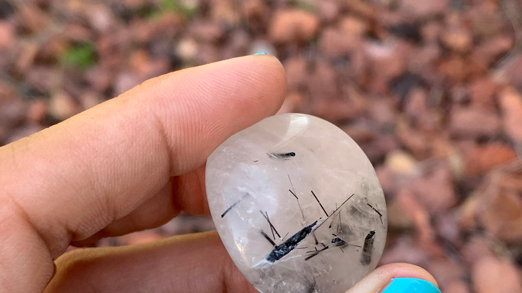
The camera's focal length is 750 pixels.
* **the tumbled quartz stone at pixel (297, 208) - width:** 0.032 m
